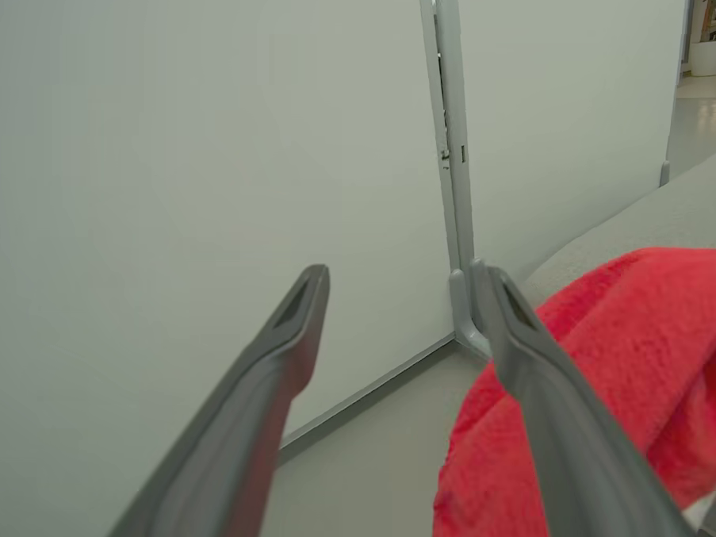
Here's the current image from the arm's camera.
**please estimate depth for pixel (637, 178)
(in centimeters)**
114.1 cm

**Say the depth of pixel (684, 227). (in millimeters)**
570 mm

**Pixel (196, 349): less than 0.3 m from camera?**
No

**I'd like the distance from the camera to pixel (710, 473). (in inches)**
5.3 in

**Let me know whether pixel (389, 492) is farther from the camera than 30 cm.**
Yes

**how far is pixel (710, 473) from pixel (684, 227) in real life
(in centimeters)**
60.2 cm

